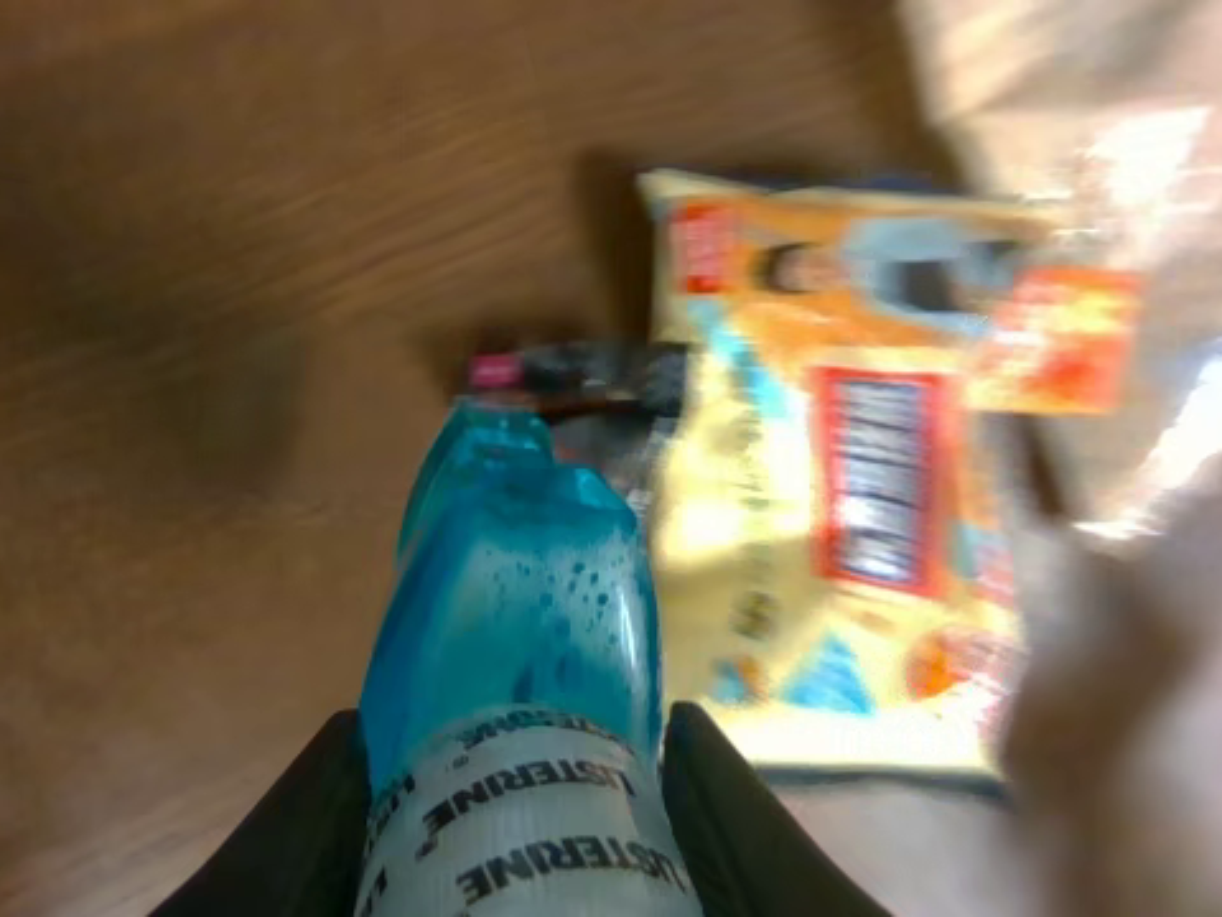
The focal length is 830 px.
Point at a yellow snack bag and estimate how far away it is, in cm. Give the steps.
Pixel: (826, 543)
Edges: (818, 769), (850, 194)
Size in the image = sqrt((850 - 818)**2 + (769 - 194)**2) = 576 px
True size ~ 19.1 cm
Depth = focal length * true size / size in the image = 830 * 19.1 / 576 = 27.5 cm
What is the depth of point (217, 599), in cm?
29.2
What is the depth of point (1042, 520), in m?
0.34
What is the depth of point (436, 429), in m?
0.29
